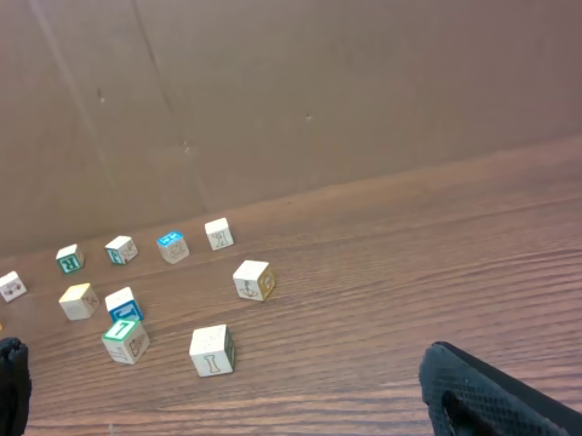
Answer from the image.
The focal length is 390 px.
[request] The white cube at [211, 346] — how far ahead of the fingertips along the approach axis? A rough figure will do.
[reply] 18 centimetres
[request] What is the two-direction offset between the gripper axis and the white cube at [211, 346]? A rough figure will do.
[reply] 2 centimetres to the left; 16 centimetres down
